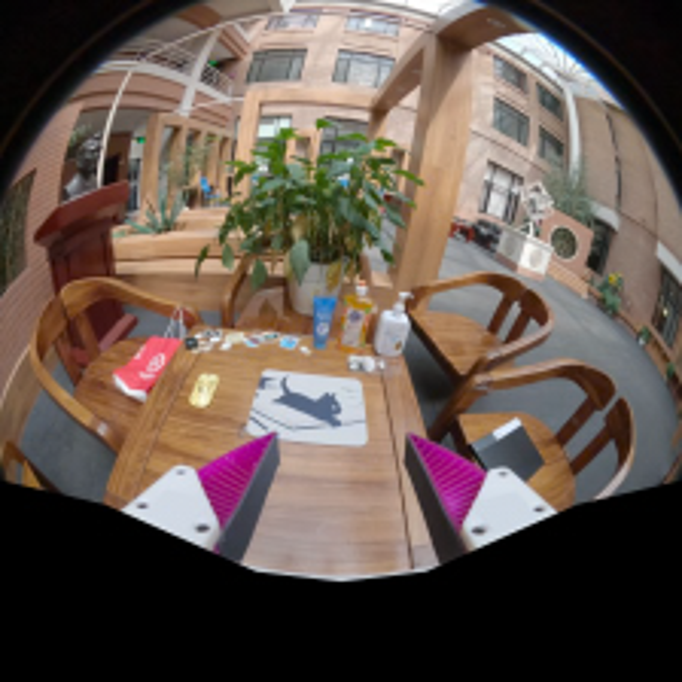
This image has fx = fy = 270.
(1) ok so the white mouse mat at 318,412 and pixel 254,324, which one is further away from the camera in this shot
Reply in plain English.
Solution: pixel 254,324
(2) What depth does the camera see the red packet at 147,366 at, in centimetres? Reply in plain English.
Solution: Estimated at 76.6 centimeters.
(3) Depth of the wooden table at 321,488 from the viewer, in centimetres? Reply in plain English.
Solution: Roughly 43.5 centimeters from the viewpoint.
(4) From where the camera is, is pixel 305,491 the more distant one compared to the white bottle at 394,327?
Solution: No
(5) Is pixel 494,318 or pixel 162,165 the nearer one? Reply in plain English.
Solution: The closer one is pixel 494,318.
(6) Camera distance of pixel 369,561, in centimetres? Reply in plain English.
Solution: Somewhere near 32.0 centimeters.
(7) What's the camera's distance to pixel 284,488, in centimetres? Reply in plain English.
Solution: It's about 42.3 centimeters away.
